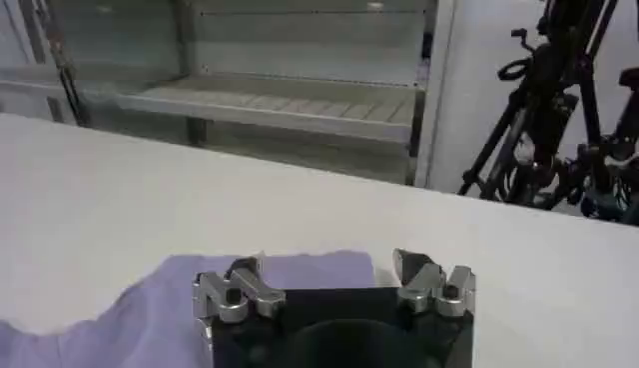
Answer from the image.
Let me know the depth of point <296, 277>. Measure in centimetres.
22.8

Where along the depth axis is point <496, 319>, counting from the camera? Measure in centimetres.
19.6

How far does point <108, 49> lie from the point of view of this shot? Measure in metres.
0.979

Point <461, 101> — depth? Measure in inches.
38.2

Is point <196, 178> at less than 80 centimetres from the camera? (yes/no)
yes

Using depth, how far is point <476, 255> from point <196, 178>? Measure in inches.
11.4

